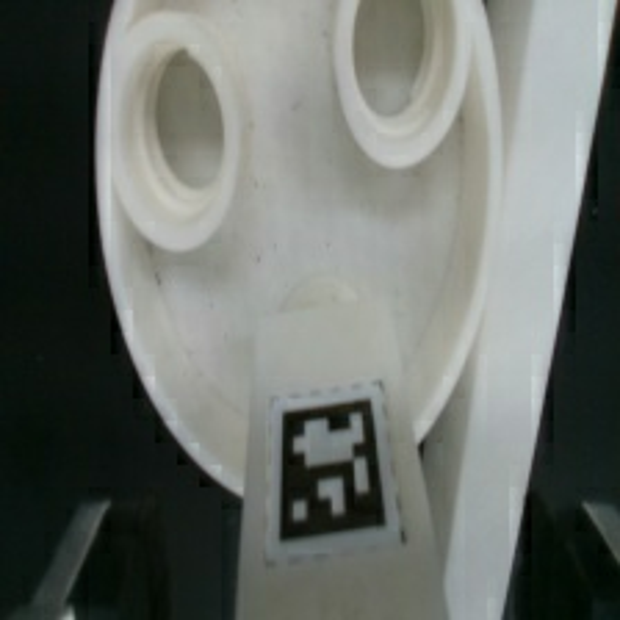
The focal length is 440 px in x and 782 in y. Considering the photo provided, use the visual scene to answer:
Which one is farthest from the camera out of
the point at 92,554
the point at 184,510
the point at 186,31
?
the point at 184,510

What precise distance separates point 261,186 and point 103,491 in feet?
0.287

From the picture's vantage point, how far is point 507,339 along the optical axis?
12.3 centimetres

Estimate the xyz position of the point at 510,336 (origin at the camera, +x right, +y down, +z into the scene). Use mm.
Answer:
(55, 5, 122)

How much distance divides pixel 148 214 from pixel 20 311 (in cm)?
6.5

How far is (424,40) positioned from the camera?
0.414ft

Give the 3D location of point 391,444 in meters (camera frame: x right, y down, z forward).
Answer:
(0.016, 0.016, 0.092)

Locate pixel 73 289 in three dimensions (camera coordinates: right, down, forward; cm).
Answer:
(-7.9, -0.3, 14.4)

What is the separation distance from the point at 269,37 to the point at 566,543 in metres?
0.099

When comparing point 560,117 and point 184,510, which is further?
point 184,510

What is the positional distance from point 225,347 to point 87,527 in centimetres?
6.9

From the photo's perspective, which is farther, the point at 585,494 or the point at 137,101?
the point at 585,494

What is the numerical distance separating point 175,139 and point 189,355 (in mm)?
38

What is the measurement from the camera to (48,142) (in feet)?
0.442

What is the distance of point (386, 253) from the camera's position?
13.8 cm

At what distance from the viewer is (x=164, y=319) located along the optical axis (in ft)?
0.439

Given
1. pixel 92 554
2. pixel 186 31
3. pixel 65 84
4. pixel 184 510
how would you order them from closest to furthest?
pixel 92 554, pixel 186 31, pixel 65 84, pixel 184 510

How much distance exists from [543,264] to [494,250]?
1.4 centimetres

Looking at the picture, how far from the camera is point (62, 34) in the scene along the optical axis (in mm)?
129

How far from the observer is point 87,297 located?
5.69 inches

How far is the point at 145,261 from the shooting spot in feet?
0.421

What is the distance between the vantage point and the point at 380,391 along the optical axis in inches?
3.94
